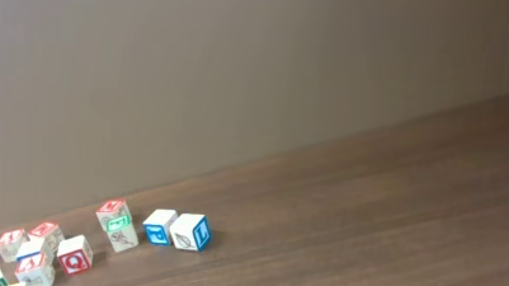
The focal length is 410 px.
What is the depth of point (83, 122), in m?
0.585
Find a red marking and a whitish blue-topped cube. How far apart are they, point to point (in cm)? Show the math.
Red marking: at (41, 230), depth: about 52.5 cm
Whitish blue-topped cube: at (163, 217), depth: about 48.2 cm
Offset in the image plane: about 16.3 cm
Depth offset = 52.5 - 48.2 = 4.3 cm
Distance = sqrt(offset in the image plane^2 + depth offset^2) = sqrt(16.3^2 + 4.3^2) = 16.9 cm
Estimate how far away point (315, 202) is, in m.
0.483
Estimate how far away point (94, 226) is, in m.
0.568
